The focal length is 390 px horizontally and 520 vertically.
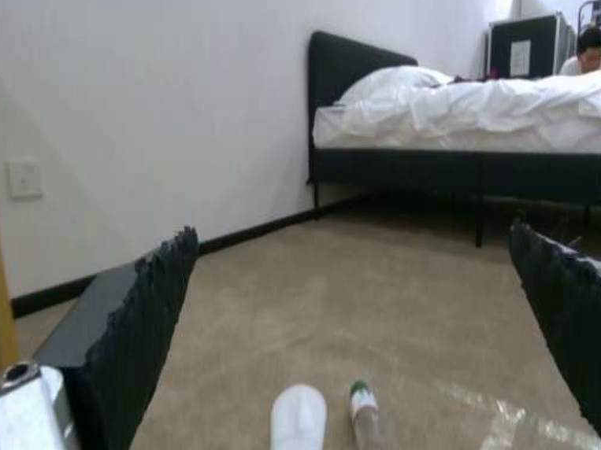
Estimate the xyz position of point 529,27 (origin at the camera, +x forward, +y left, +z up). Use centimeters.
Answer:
(449.3, -276.0, 178.9)

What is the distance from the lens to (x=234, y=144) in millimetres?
1932

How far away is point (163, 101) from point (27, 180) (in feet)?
1.778

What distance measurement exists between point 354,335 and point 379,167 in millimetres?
1127

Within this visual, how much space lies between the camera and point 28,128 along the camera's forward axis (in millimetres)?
1313

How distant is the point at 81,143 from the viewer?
1.426 meters

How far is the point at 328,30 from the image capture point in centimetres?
242.2

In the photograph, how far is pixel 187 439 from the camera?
0.745 meters

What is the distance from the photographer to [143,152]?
5.238 ft

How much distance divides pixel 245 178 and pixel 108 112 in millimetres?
682

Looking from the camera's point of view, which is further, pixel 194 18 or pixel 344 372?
pixel 194 18

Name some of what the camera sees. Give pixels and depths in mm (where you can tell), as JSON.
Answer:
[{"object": "green-capped clear bottle", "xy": [365, 423]}, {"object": "flat white slipper", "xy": [297, 435], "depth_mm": 707}]

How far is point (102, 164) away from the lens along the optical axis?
148.2cm

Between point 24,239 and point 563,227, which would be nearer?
point 24,239

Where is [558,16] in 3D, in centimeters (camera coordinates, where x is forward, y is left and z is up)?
(430.1, -298.1, 181.1)

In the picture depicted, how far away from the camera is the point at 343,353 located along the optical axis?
3.244ft

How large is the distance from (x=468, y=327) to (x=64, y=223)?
4.485 ft

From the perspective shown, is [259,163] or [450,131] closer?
[450,131]
